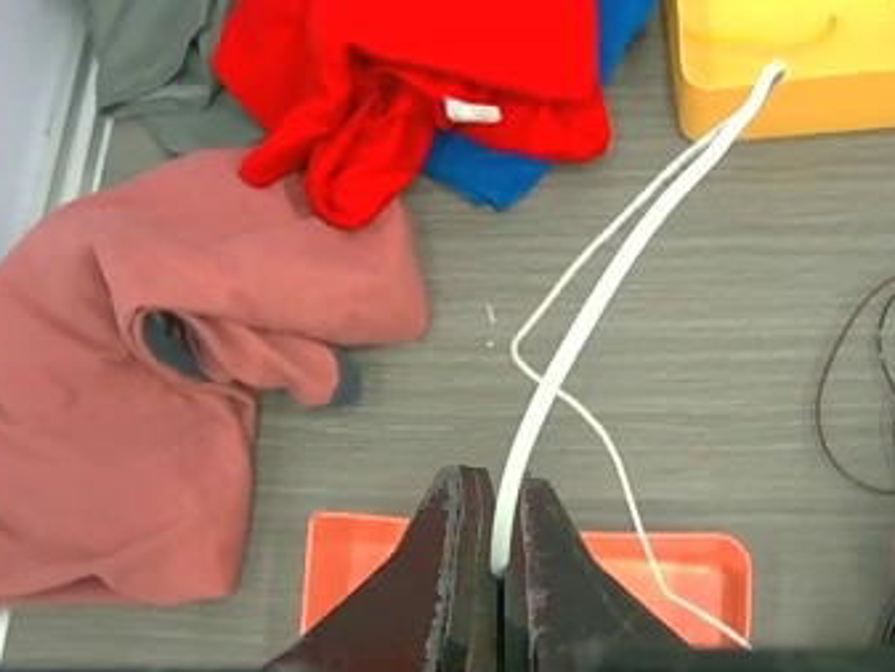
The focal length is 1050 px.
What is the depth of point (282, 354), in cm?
50.5
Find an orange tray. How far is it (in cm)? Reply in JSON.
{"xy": [710, 567], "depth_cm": 51.0}
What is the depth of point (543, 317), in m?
0.566
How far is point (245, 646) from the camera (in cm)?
52.0
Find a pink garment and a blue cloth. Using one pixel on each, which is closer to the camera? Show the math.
Pink garment: pixel (107, 466), depth ≈ 50.8 cm
Blue cloth: pixel (492, 176), depth ≈ 58.0 cm
Depths: 50.8 < 58.0
Closer to the camera: pink garment
